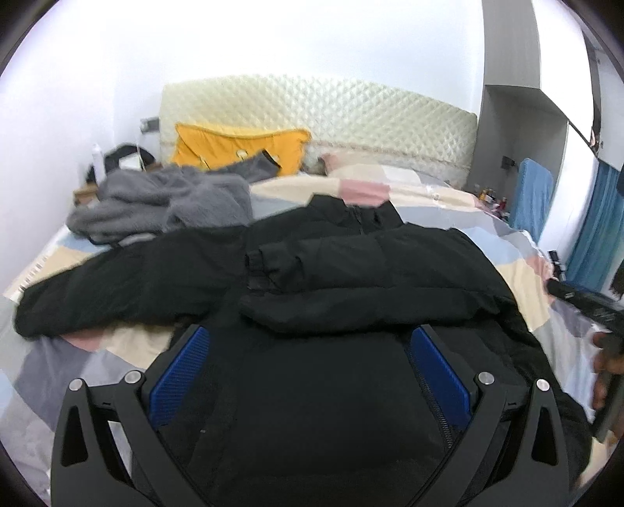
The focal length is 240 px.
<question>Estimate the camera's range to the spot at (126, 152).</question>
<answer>39.7 inches.</answer>
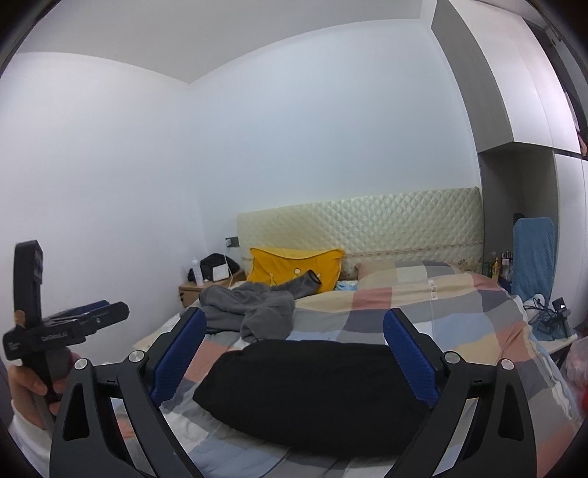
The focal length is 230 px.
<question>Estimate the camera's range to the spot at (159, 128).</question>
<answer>58.7 inches.</answer>
